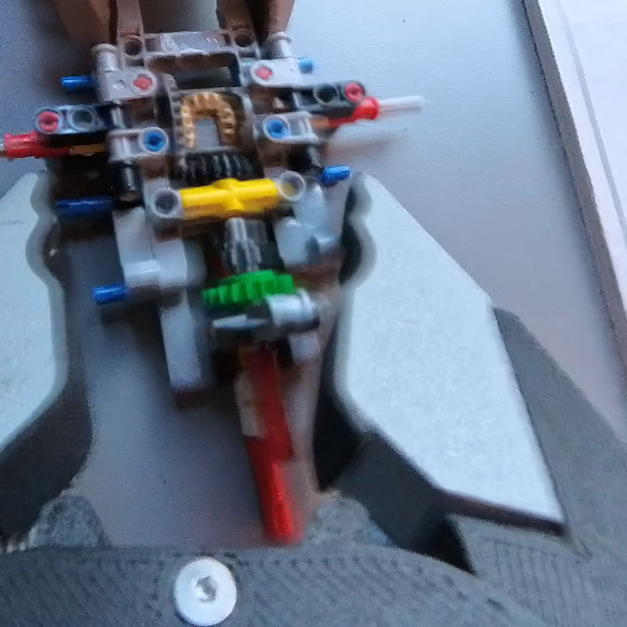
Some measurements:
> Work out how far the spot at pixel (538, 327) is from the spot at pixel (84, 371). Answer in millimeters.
132 millimeters
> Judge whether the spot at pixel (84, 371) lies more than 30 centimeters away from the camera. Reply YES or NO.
NO
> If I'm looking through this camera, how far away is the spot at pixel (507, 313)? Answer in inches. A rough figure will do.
4 inches
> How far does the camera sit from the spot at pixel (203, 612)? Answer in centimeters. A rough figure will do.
6 centimeters
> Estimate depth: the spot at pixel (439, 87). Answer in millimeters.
178 millimeters
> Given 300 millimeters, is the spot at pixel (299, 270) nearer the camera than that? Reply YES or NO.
YES
